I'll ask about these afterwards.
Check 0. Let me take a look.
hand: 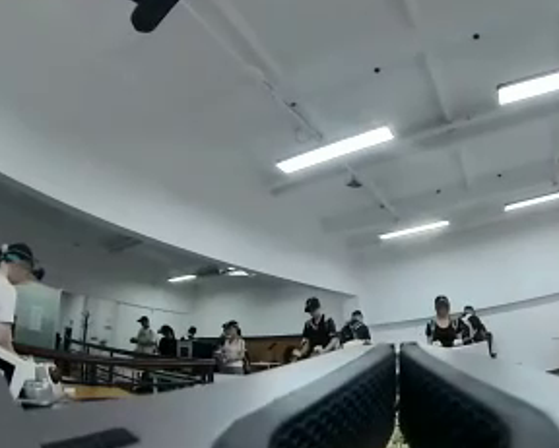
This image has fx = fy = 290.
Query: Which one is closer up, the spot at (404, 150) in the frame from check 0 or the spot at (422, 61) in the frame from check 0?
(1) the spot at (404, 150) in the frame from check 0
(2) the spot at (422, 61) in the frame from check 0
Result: (2)
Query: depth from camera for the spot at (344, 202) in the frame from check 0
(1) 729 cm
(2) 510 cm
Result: (2)
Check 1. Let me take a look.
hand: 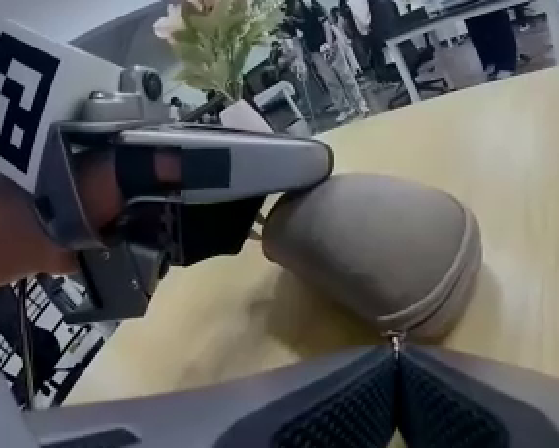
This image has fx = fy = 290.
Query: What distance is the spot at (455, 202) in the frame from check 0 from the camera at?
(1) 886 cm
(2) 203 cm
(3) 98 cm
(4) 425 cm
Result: (4)
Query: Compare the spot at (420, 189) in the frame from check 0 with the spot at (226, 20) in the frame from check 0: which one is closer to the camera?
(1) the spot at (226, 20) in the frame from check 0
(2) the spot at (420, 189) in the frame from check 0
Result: (1)
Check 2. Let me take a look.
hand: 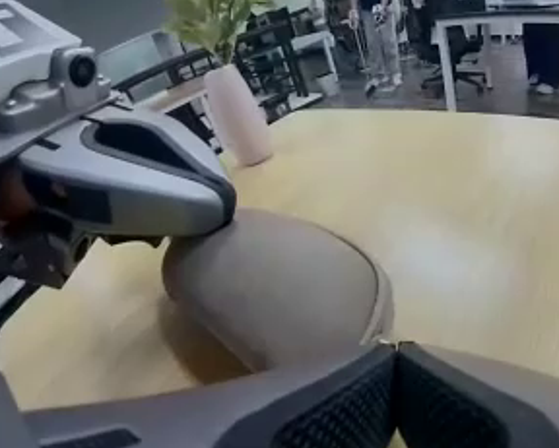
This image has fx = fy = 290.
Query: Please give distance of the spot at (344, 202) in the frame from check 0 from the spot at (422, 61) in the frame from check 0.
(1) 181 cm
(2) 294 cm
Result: (2)
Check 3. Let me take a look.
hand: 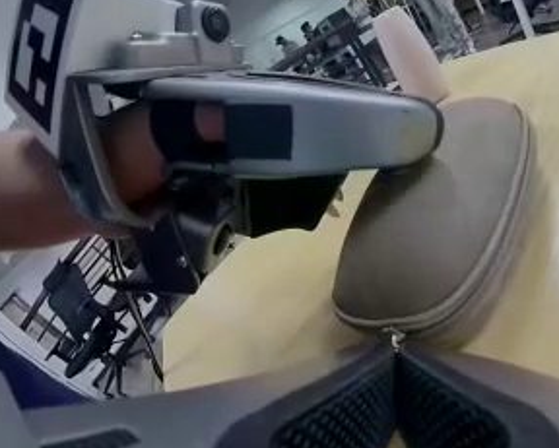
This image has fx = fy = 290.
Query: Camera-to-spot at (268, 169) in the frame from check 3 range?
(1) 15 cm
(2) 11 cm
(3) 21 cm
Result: (2)
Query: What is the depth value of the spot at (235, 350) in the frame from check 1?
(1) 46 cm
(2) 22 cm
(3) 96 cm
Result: (2)
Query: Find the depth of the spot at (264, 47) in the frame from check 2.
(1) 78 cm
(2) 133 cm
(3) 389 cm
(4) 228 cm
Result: (3)
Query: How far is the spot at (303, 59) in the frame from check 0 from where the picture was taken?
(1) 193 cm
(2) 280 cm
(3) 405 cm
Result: (2)
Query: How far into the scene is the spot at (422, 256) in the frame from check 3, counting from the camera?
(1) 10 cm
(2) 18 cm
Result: (1)
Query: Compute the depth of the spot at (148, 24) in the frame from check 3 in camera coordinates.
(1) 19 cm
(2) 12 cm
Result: (2)
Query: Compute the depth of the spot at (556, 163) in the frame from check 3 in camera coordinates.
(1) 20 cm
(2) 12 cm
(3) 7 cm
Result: (2)
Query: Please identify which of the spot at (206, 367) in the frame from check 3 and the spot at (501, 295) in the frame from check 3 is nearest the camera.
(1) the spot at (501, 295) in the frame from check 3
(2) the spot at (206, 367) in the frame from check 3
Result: (1)
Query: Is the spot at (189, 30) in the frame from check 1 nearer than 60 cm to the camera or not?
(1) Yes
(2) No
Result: (1)
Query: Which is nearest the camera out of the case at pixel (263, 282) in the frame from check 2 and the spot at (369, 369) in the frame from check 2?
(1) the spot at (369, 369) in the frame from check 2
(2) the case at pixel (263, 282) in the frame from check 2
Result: (1)
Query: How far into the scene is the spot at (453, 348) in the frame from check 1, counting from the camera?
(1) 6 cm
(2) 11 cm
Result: (2)
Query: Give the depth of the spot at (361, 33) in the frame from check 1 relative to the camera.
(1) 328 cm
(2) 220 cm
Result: (2)
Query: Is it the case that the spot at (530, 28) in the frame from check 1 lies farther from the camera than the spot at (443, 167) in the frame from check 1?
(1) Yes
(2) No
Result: (1)
